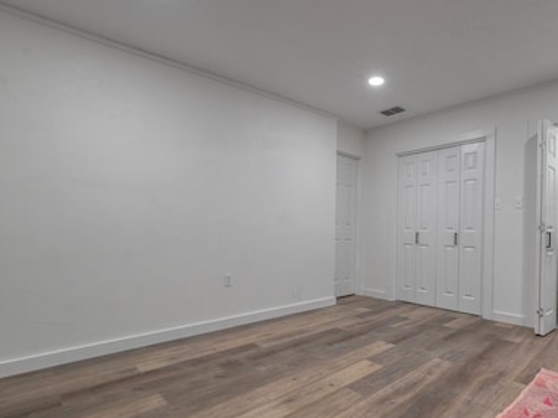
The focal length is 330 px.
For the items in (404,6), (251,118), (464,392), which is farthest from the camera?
(251,118)

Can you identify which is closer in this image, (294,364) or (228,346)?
(294,364)

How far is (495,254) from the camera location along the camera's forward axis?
129 inches

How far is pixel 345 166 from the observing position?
5.00 metres

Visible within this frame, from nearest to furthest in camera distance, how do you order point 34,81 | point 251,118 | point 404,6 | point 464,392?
1. point 464,392
2. point 404,6
3. point 34,81
4. point 251,118

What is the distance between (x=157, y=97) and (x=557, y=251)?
4168mm

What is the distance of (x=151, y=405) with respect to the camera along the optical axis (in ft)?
6.57

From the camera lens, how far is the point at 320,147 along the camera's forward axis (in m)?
4.31

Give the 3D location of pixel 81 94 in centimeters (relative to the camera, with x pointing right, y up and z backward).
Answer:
(-145, 86, -300)

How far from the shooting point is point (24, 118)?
2800 millimetres

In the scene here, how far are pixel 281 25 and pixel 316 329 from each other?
2.71 m

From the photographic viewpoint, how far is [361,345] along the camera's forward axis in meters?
2.68

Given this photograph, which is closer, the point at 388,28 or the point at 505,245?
the point at 388,28

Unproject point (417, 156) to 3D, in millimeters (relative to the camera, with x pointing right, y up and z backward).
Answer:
(1996, 735, -4326)

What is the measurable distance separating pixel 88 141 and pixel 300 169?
2072 mm

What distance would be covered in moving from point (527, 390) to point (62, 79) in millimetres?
3947

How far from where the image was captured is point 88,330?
9.42 ft

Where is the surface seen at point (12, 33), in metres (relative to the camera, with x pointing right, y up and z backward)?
(-1.77, 1.20, -2.83)

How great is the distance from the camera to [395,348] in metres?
2.56

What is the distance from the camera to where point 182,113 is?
3.40 m

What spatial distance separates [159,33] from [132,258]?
6.05 ft

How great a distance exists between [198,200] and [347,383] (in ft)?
7.20

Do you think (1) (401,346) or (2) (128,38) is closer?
(1) (401,346)
